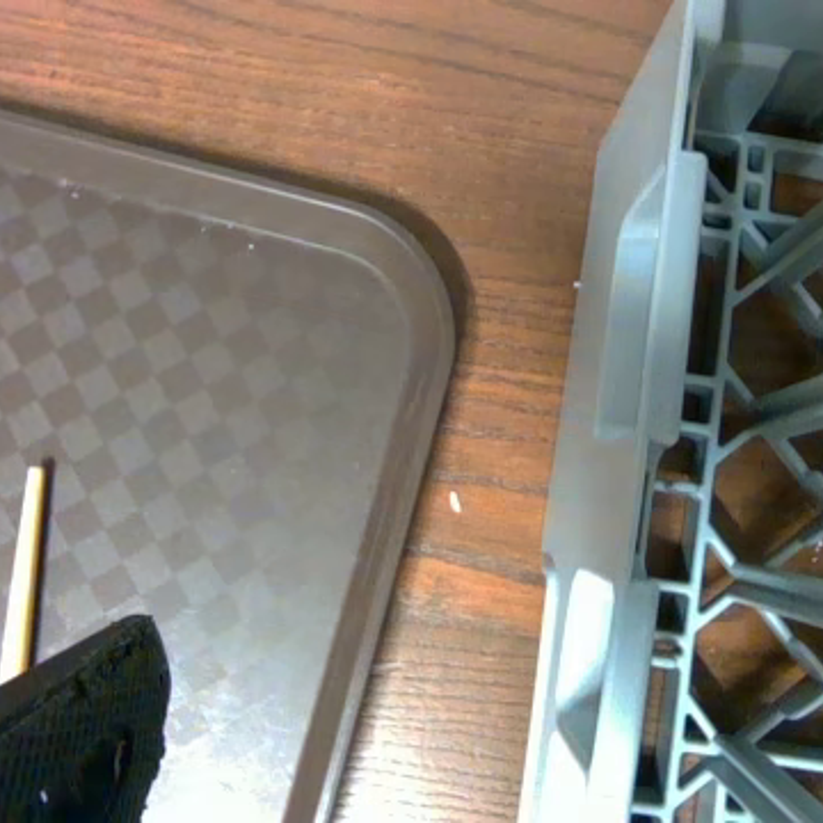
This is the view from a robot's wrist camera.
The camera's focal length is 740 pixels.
To be level with the stick, the gripper must still advance 11.4cm.
With respect to the fingers, the stick is located on the left.
